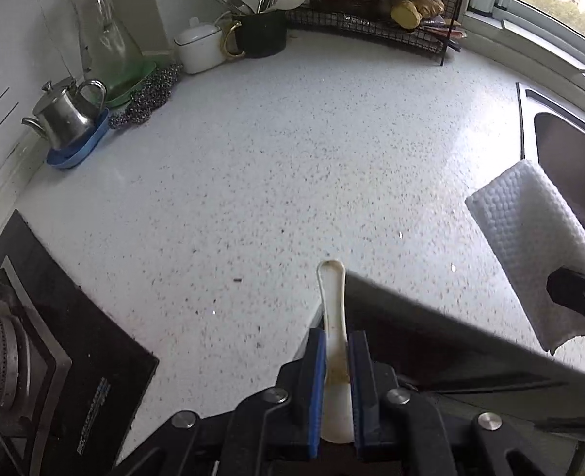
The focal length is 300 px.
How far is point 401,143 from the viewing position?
317 millimetres

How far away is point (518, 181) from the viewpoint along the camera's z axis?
10.9cm

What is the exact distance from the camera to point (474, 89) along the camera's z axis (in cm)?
37.1

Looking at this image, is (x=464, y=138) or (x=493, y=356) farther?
(x=464, y=138)

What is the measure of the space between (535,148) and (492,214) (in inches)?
12.48

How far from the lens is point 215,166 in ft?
1.062

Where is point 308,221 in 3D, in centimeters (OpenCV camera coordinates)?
(1.4, -1.5, 27.6)

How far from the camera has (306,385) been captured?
0.082m

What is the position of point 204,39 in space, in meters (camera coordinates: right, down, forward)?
(-0.148, -0.314, 0.382)

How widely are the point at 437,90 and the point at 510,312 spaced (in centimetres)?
33.3

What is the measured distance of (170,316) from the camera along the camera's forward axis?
0.795ft

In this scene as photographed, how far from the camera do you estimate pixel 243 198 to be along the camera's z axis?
297 millimetres

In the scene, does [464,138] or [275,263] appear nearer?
[275,263]

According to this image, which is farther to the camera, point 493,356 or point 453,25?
point 453,25

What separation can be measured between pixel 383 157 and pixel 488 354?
0.751 feet

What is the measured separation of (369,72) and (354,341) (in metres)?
0.427

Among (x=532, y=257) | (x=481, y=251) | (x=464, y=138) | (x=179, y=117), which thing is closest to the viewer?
(x=532, y=257)

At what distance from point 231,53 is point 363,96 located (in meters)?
0.248

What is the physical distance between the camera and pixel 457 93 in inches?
14.32

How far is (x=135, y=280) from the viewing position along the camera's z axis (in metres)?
0.265

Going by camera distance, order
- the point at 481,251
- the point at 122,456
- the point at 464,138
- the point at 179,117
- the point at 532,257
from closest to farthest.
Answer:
the point at 532,257
the point at 122,456
the point at 481,251
the point at 464,138
the point at 179,117

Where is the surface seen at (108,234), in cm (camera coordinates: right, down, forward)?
(-21.3, -0.8, 29.7)

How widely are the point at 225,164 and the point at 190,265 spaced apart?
12.4cm
